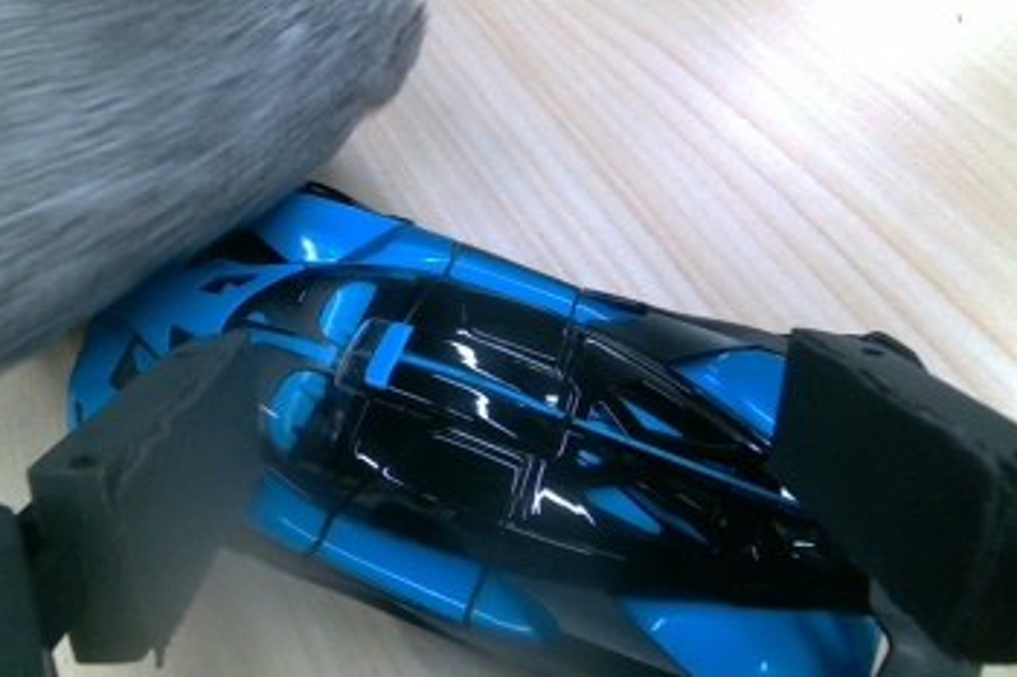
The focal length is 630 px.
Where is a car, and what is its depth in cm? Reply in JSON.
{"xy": [518, 486], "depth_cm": 9.5}
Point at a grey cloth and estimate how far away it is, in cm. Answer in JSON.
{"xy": [88, 117], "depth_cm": 9.5}
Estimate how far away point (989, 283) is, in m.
0.152
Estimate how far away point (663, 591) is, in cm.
9.0
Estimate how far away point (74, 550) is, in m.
0.056
